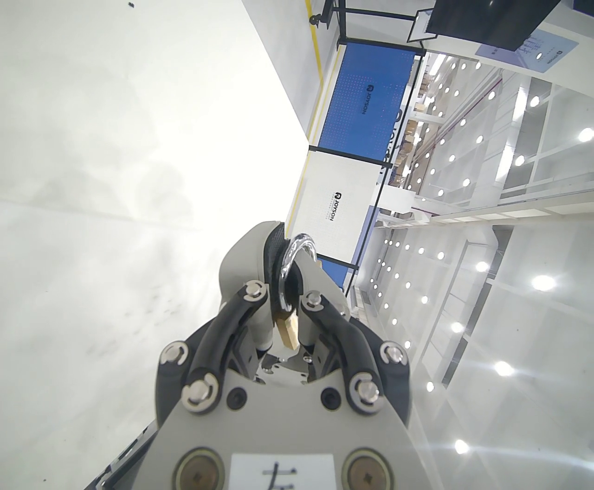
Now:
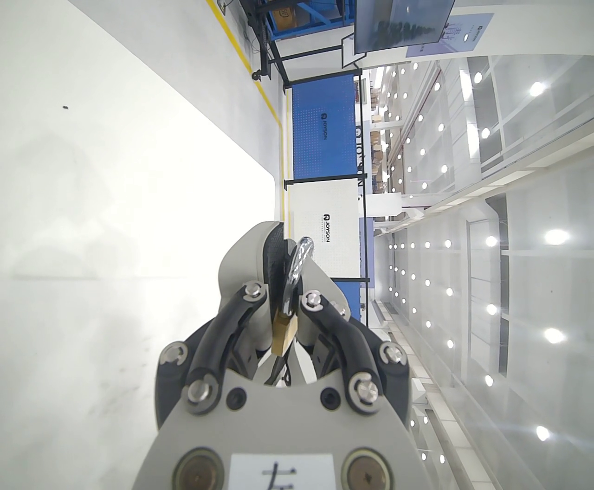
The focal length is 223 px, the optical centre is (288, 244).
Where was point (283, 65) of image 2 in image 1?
[345, 17]
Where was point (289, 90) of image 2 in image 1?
[343, 47]
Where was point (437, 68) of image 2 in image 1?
[499, 76]
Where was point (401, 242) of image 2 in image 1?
[397, 241]
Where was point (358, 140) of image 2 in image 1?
[396, 125]
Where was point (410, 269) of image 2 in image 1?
[397, 268]
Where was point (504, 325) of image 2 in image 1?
[462, 344]
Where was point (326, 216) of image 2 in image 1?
[338, 194]
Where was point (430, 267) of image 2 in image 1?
[416, 272]
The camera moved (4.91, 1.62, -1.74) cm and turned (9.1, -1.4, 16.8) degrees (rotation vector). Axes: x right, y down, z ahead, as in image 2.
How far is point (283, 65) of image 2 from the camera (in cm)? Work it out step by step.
In image 1: (345, 17)
Lens distortion: too large to triangulate
Estimated depth ≈ 284.5 cm
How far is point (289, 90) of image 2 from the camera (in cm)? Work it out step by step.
In image 1: (343, 47)
Lens distortion: too large to triangulate
Estimated depth ≈ 319.4 cm
